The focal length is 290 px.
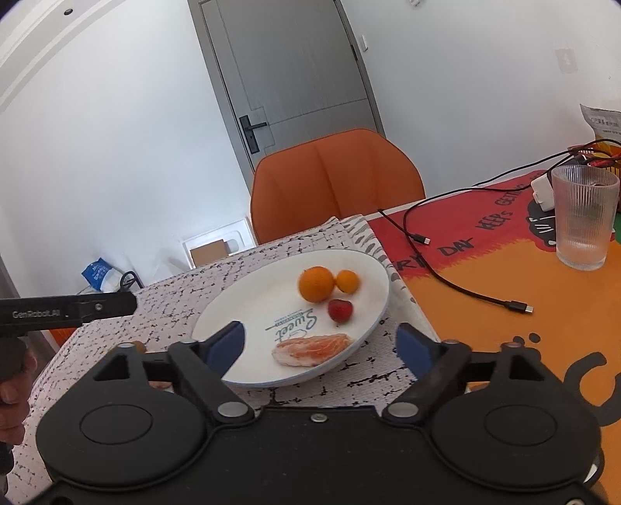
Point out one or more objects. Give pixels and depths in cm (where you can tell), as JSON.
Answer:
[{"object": "orange chair", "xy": [333, 182], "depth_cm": 82.4}, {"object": "white plate", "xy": [240, 295], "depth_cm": 34.3}, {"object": "ribbed glass", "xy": [582, 221]}, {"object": "black cable", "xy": [464, 291]}, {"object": "red berry", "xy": [340, 310], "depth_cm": 26.5}, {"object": "small fruit", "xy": [137, 343]}]

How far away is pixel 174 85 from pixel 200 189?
0.708m

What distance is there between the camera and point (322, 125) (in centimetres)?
160.3

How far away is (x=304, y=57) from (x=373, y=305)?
5.576 feet

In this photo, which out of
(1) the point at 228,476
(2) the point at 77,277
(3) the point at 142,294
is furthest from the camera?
(2) the point at 77,277

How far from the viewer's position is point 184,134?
152.5 cm

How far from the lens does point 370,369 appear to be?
221 millimetres

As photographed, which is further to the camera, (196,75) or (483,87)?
(196,75)

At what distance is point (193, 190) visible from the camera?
166.4 cm

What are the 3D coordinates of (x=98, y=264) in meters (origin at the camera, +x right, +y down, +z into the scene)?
(-1.593, 0.057, 1.650)

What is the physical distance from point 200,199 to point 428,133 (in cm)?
136.2

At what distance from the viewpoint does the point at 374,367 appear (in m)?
0.222

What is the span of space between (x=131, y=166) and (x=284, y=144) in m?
1.026

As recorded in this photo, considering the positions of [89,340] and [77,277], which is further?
[77,277]

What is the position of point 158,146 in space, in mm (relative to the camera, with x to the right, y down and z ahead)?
(-1005, -689, 1528)

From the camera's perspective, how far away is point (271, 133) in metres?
1.587

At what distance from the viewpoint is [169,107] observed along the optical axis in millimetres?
1442

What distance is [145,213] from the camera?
5.491 ft
